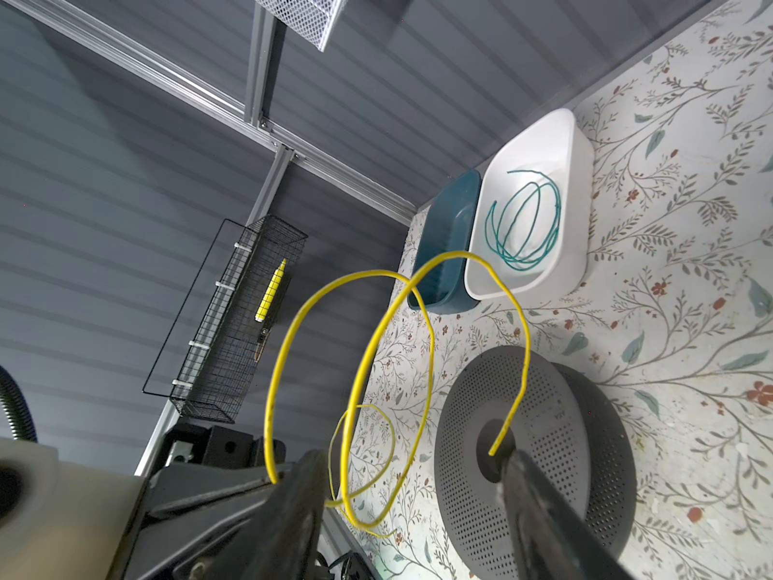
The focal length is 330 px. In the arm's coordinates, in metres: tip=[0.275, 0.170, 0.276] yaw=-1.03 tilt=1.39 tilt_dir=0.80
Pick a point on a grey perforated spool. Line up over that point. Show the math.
Grey perforated spool: at (550, 433)
Where the gripper would land: (763, 552)
Error right in the image ≈ -0.081 m
Error up in the image ≈ 0.080 m
Image right, in the arm's axes = (cos(yaw), sin(yaw)) = (cos(-1.03), sin(-1.03)) = (0.515, -0.857)
Image up, in the arm's axes = (-sin(yaw), cos(yaw)) = (0.857, 0.515)
Move = error right × image right + error up × image up = -0.081 × (0.515, -0.857) + 0.080 × (0.857, 0.515) = (0.027, 0.111) m
New position = tip + move = (0.275, 0.170) + (0.027, 0.111) = (0.302, 0.281) m
Length of the move = √(0.027² + 0.111²) = 0.114 m
Already lined up (within 0.02 m)? 0.114 ≥ 0.02, so no
